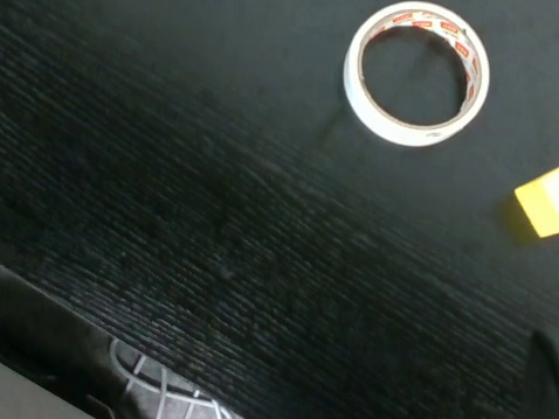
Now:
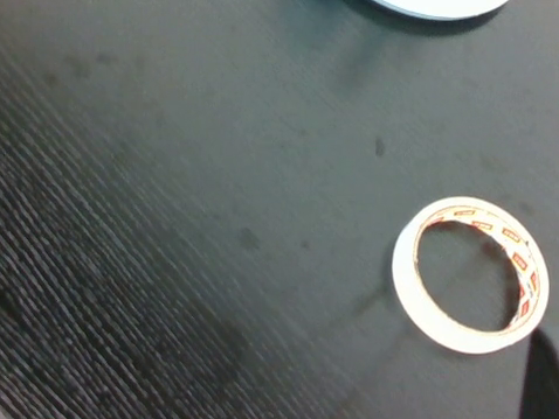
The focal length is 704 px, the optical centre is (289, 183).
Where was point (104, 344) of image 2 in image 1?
[111, 220]
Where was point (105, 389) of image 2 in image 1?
[123, 254]
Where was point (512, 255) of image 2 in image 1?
[455, 44]
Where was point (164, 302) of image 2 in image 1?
[150, 173]
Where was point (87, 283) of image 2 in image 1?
[80, 173]
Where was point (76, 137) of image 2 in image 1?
[27, 44]
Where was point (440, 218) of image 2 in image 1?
[380, 29]
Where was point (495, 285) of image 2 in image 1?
[443, 77]
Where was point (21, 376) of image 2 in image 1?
[52, 262]
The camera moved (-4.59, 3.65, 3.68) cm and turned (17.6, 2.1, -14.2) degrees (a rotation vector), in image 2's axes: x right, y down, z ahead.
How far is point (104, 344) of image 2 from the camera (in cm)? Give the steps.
Same point in image 1: (111, 220)
Lens distortion: small
Without the rotation = (111, 220) rotated by (-17.6, -2.1, 14.2) degrees = (41, 394)
Parallax in x = 41 - 104 = -63 px
Pixels from centre = 41 - 289 = -248 px
Depth = (focal length * move right - pixels from centre * move ahead) / parallax = (704 * (-4.59) - (-248) * 3.68) / (-63) = (-3231.36 - (-912.64)) / (-63) = -2318.72 / (-63) = 36.8 cm
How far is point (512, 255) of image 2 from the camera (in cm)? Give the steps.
Same point in image 1: (455, 44)
Lens distortion: small
Without the rotation = (455, 44) rotated by (-17.6, -2.1, 14.2) degrees = (429, 302)
Parallax in x = 429 - 512 = -83 px
Pixels from centre = 429 - 289 = 140 px
Depth = (focal length * move right - pixels from centre * move ahead) / parallax = (704 * (-4.59) - 140 * 3.68) / (-83) = (-3231.36 - 515.2) / (-83) = -3746.56 / (-83) = 45.1 cm
